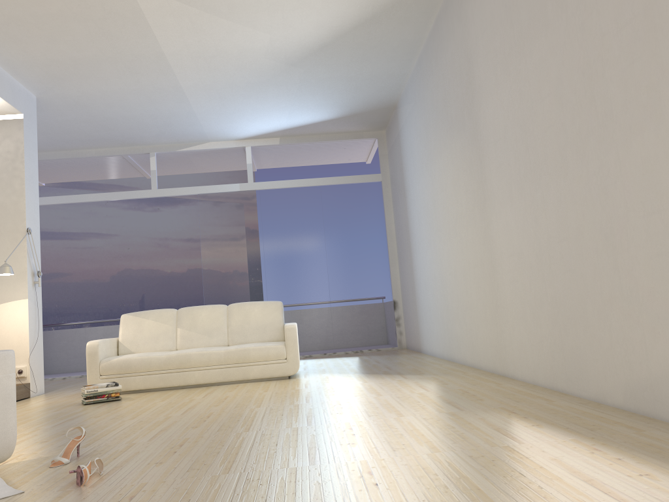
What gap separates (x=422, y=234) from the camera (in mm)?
7412

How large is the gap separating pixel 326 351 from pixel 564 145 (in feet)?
20.8

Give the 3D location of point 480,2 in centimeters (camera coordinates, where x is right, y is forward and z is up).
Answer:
(117, 464, 199)

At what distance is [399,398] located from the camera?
4046mm

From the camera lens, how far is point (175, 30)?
5.82 meters

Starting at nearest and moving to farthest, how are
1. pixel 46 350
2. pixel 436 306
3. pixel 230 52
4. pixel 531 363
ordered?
pixel 531 363, pixel 230 52, pixel 436 306, pixel 46 350

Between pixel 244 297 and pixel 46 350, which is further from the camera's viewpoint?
pixel 46 350

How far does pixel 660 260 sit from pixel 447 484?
144cm

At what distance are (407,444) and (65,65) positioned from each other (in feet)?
18.9

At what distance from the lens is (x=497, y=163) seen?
4540 mm

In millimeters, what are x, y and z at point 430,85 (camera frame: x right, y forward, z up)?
(1065, 6401, 1830)

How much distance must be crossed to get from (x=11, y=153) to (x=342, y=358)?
16.2ft

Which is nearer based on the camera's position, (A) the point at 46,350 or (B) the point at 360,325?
(B) the point at 360,325

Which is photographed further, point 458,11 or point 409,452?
point 458,11

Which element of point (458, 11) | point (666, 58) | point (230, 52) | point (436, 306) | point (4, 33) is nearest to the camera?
point (666, 58)

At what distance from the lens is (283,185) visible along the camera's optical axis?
30.9 ft

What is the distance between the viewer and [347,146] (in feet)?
33.0

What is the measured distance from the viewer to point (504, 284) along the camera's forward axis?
4.60m

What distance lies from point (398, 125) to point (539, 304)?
198 inches

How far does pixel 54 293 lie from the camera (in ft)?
41.7

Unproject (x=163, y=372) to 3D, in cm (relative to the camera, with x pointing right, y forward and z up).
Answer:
(-175, 593, -125)

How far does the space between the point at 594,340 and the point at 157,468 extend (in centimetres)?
238

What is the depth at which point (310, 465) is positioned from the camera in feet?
7.93
